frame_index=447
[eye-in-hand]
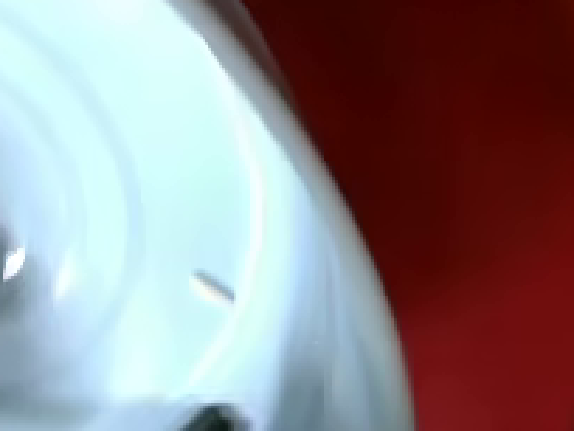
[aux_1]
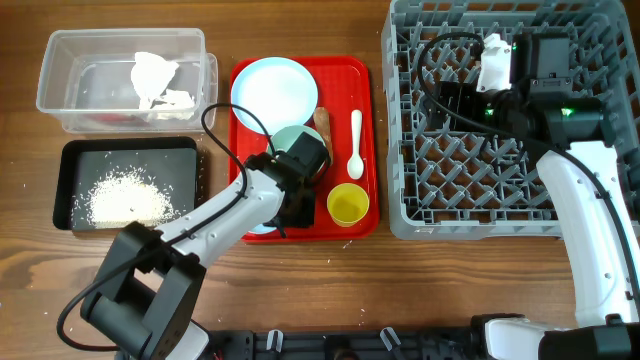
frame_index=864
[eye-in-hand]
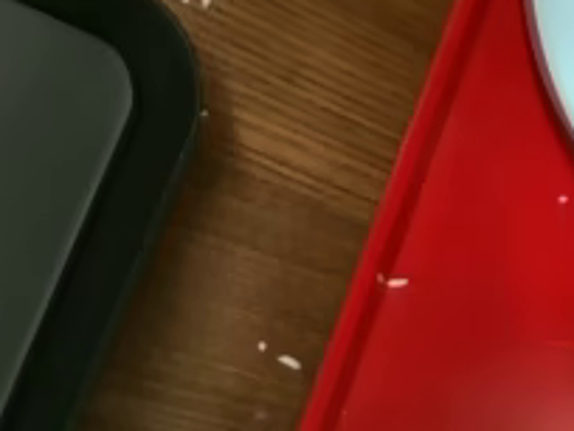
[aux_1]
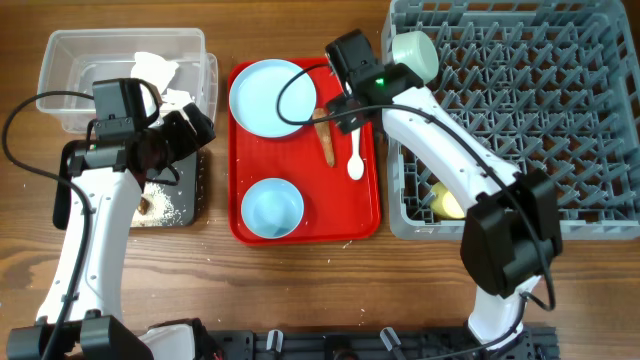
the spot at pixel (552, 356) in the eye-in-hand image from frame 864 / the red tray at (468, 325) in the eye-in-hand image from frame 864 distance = 0.031 meters
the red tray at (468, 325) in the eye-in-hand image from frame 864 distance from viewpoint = 0.262 meters
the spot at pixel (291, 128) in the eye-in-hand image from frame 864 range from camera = 0.245 meters
